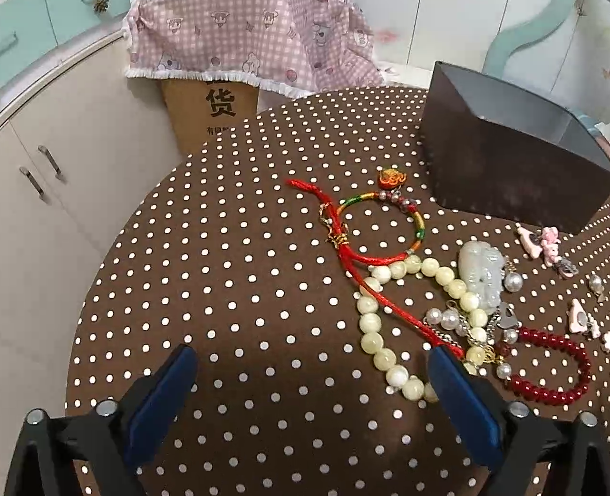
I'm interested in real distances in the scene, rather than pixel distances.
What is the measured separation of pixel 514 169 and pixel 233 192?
174 millimetres

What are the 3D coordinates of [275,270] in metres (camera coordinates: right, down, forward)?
(-0.015, 0.011, 0.148)

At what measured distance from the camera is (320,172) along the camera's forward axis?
0.627ft

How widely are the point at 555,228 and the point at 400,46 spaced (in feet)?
4.499

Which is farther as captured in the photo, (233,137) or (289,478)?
(233,137)

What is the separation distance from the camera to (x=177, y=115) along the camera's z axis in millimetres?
867

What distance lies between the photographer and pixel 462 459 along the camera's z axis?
0.291ft

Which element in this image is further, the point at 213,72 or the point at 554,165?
the point at 213,72

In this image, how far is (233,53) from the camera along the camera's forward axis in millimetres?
658

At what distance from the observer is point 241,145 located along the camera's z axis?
0.212 meters

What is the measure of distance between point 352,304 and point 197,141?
1.009 m

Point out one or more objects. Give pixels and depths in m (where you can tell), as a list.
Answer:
- pale jade pendant [482,270]: 0.137 m
- red cord bracelet [361,225]
- cream bead bracelet [375,330]
- dark red bead bracelet [556,363]
- round brown polka-dot table [242,292]: 0.140 m
- pink checked cloth [237,40]: 0.620 m

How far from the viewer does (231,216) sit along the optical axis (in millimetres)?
170

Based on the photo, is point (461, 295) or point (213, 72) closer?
point (461, 295)

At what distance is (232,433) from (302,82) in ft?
2.346

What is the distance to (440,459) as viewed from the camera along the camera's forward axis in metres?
0.090

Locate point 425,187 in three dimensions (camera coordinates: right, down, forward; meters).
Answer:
(0.082, -0.042, 0.185)

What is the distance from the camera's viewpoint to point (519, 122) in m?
0.124
